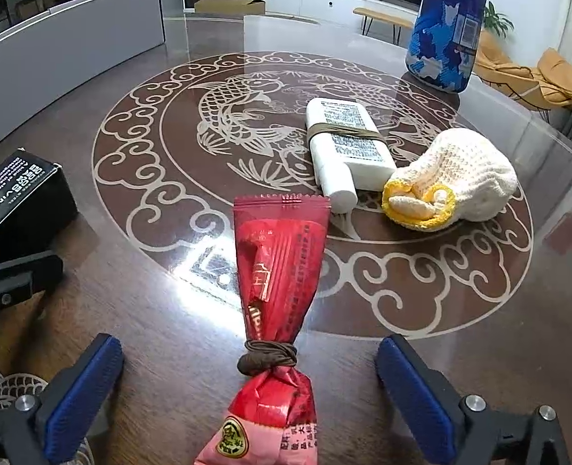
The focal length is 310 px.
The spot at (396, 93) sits 0.282 m from the camera.
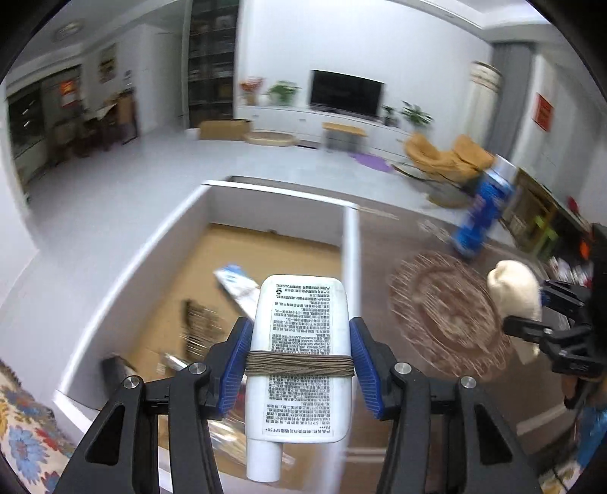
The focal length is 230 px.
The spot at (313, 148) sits 2.475 m from the camera.
